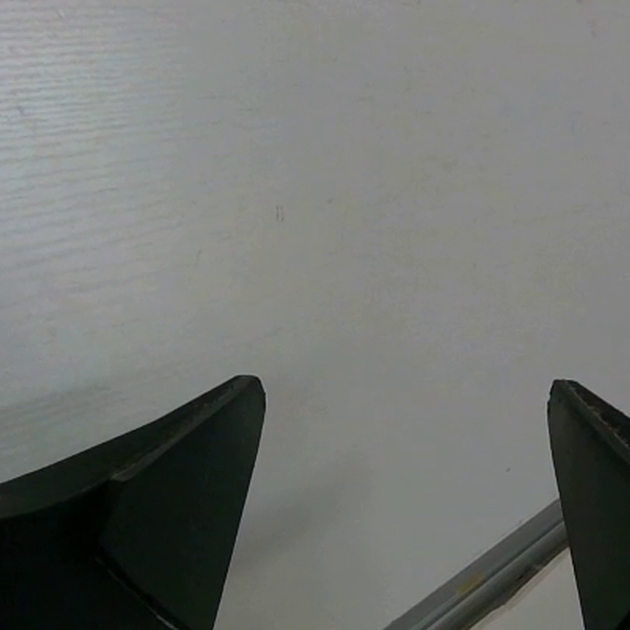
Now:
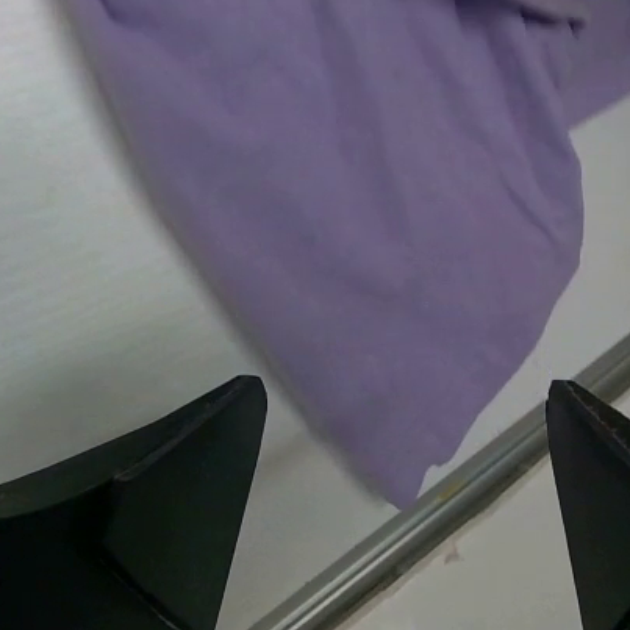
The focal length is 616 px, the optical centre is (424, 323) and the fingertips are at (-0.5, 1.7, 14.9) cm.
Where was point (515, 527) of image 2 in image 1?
[533, 624]
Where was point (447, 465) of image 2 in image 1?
[466, 560]
